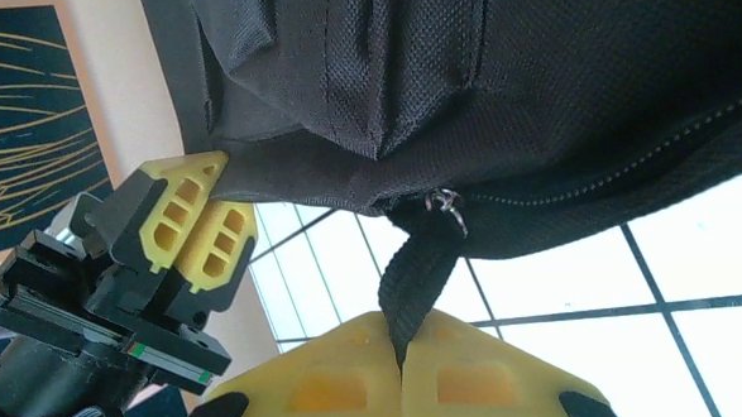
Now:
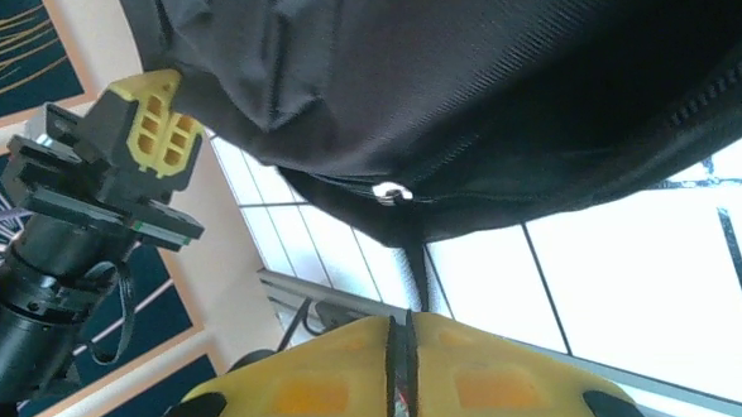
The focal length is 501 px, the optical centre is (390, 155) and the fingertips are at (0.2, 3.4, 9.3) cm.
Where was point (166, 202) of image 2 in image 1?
[198, 327]
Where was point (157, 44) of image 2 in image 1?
[203, 122]
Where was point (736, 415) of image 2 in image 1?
out of view
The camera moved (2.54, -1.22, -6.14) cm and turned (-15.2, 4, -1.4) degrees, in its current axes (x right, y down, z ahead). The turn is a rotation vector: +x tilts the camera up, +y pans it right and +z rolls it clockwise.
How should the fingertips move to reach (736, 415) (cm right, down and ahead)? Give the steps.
In image 1: out of view, so can't triangulate
Estimated depth: about 20.7 cm
Right of the camera: about 14.5 cm
Down from the camera: about 10.9 cm
From the fingertips = (right, down, depth) - fingertips = (14.5, 10.9, 20.7) - (0.2, 3.4, 9.3) = (14.3, 7.5, 11.4) cm
Between the fingers? no
